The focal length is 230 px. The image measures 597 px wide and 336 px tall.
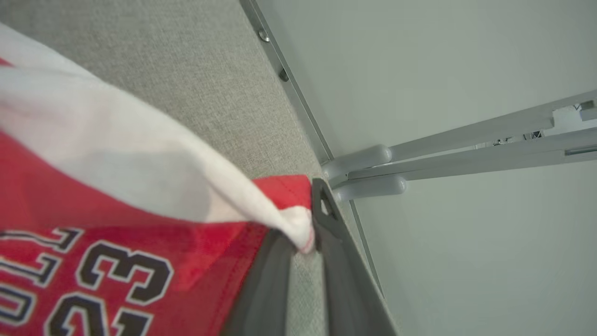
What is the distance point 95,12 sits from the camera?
0.392ft

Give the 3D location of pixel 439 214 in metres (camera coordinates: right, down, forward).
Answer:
(0.263, 0.089, 0.425)

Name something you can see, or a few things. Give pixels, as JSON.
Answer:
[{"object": "garment", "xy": [93, 200]}]

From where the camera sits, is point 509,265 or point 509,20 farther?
point 509,265

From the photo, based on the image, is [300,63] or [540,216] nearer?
[540,216]

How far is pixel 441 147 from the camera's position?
1.208 ft

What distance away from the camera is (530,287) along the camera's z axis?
361mm

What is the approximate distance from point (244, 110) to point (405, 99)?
0.300 metres

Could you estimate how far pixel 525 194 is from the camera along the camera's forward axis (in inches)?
12.19

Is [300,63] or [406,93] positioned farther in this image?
[300,63]

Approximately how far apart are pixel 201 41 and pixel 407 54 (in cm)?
30.0

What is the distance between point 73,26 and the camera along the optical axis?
11.2 cm

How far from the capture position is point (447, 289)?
0.486m

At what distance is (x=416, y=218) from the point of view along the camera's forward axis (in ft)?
1.529

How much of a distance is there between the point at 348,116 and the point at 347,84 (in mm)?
65

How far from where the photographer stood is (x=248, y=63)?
0.613 feet

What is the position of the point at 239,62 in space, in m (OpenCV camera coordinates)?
(-0.046, -0.082, 0.179)

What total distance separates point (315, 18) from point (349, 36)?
7.7 centimetres
